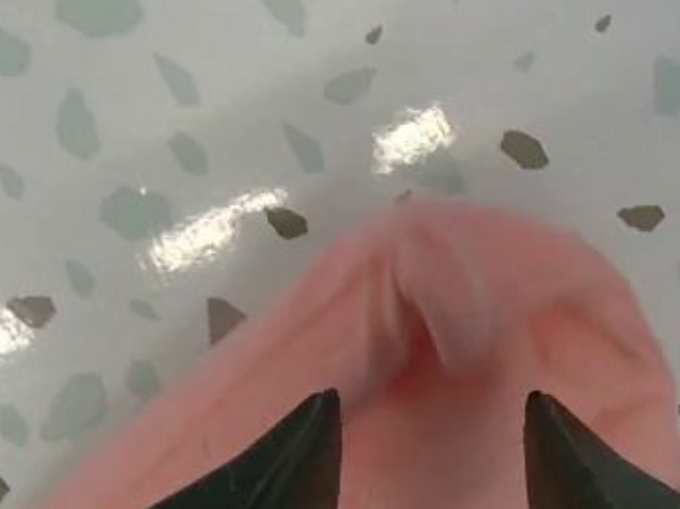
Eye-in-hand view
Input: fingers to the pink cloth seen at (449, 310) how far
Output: Approx. 5.0 centimeters
